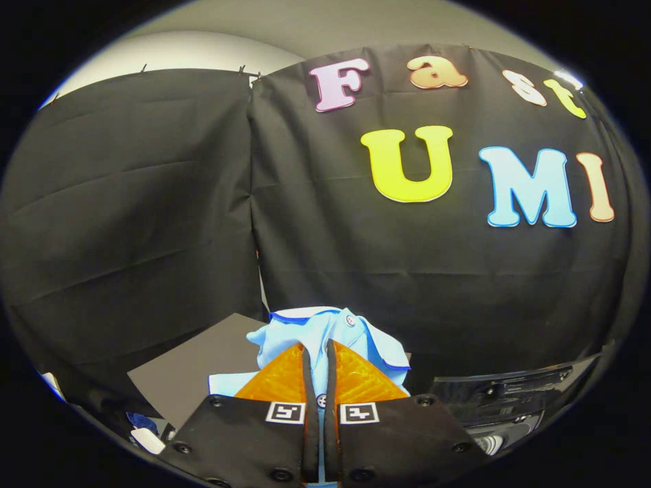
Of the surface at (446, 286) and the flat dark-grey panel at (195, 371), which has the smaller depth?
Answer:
Looks like the flat dark-grey panel at (195, 371).
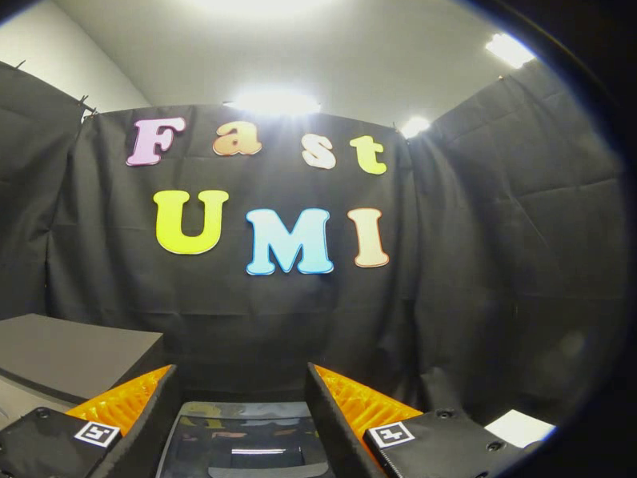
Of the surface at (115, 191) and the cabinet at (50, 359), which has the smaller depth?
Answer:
Looks like the cabinet at (50, 359).
